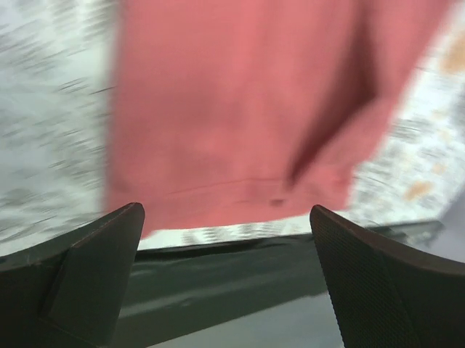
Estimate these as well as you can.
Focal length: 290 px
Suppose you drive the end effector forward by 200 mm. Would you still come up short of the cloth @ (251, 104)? no
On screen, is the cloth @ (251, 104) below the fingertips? no
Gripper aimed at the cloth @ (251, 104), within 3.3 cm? yes
